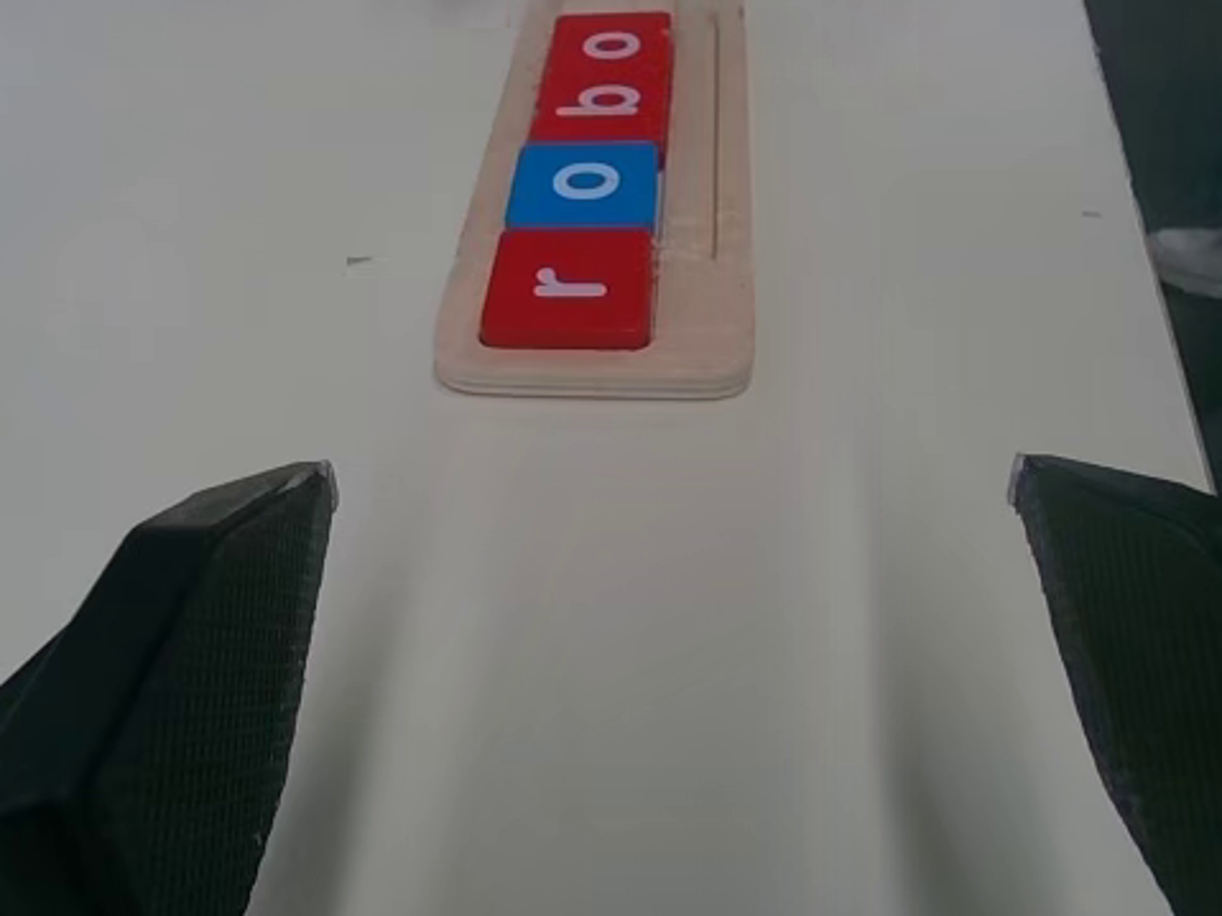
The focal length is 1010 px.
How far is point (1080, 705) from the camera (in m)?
0.091
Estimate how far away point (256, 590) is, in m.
0.082
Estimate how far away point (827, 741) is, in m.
0.136
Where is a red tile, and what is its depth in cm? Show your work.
Pixel: (567, 287)
Opposite edges: (488, 289), (651, 289)
Apparent span = 651 - 488 = 163 px
Real span: about 3.1 cm
Depth = focal length * real span / apparent span = 1010 * 3.1 / 163 = 19.2 cm
